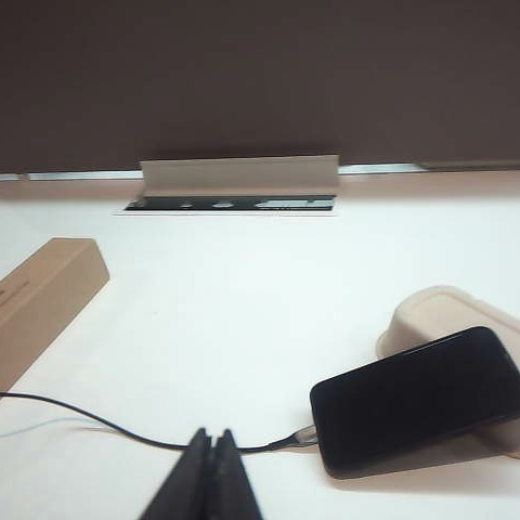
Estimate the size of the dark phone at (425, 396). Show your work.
Physical size ≈ 16.1 cm
Edge pixels: (317, 436), (513, 364)
Size in the image = √((513 - 317)² + (436 - 364)²) = 209 px
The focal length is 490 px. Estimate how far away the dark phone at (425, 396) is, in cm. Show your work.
Depth = focal length · physical size / size in the image = 490 · 16.1 / 209 = 37.7 cm
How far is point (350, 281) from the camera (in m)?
0.60
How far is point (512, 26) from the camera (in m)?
0.67
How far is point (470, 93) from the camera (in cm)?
74.0
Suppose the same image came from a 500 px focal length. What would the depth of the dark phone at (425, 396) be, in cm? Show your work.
Depth = focal length · physical size / size in the image = 500 · 16.1 / 209 = 38.5 cm
